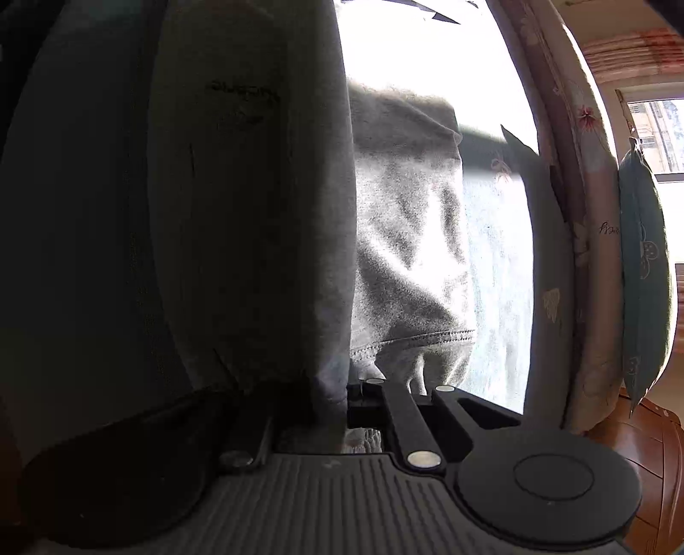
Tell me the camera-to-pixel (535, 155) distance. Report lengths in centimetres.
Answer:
51.2 centimeters
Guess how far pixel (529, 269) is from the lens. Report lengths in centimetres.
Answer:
42.5 centimeters
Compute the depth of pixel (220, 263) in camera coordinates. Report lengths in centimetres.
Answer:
15.1 centimeters
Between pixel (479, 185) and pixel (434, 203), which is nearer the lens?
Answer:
pixel (434, 203)
